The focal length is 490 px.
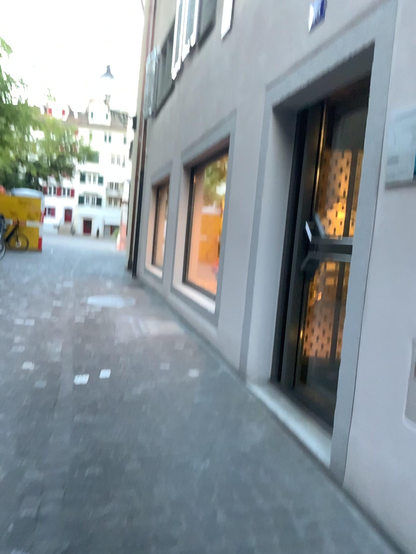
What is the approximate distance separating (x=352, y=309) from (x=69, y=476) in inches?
61.2

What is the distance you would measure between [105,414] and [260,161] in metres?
2.16

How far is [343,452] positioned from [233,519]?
1.97 ft

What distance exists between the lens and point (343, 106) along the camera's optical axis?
336cm

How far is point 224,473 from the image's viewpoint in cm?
243

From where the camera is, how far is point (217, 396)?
348cm

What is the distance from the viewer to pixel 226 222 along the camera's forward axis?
4.35 meters

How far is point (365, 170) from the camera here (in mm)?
2156

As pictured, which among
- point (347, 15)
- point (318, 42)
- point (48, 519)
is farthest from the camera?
point (318, 42)

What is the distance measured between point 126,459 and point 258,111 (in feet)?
8.77

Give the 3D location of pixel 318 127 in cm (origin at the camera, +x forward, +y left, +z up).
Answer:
(339, -77, 105)

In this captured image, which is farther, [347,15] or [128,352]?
[128,352]

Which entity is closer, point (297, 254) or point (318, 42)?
point (318, 42)

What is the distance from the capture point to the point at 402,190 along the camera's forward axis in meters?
2.01

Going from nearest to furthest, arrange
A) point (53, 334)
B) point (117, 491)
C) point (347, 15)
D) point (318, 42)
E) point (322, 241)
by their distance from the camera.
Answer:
point (117, 491) → point (347, 15) → point (318, 42) → point (322, 241) → point (53, 334)

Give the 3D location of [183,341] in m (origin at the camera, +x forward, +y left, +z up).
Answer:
(4.99, 0.25, -0.66)

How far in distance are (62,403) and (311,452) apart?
1608mm

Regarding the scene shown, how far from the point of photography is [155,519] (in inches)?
80.5

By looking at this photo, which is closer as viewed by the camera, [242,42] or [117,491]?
[117,491]

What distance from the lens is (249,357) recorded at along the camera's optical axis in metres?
3.75

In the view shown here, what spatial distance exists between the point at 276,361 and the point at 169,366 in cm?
96

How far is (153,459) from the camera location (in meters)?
2.52

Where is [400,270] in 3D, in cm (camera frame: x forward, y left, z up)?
(198, -78, 3)
